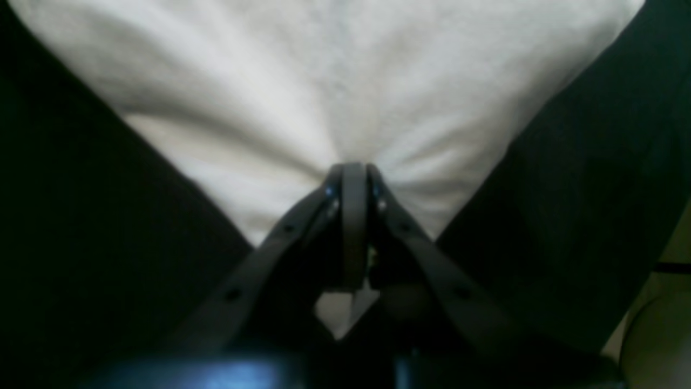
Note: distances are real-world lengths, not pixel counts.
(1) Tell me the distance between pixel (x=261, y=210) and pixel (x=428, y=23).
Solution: Straight line: 10.7 cm.
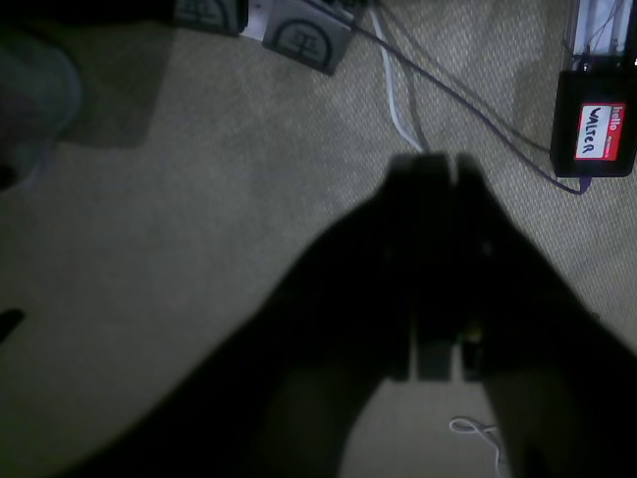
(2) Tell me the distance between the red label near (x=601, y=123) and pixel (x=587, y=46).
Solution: Straight line: 9.6 cm.
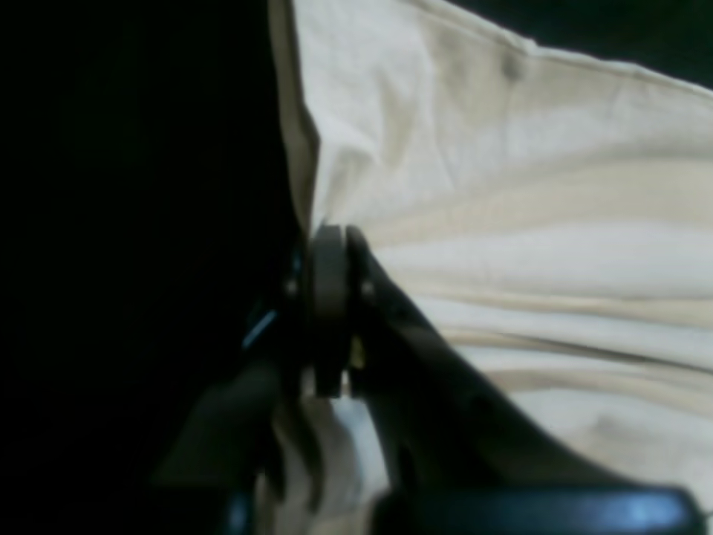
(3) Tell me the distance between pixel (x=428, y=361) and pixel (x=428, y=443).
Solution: Straight line: 1.3 cm.
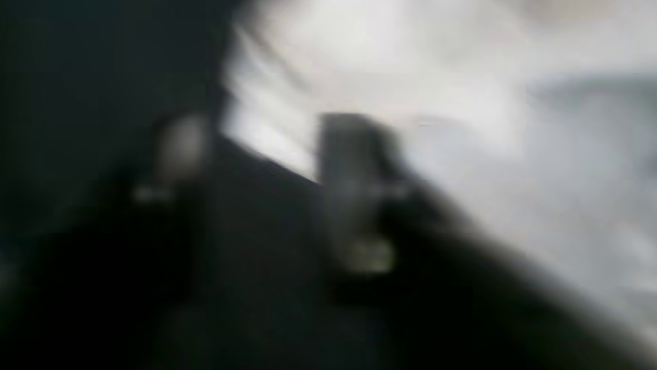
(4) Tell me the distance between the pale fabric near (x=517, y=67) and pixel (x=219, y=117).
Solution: Straight line: 13.7 cm.
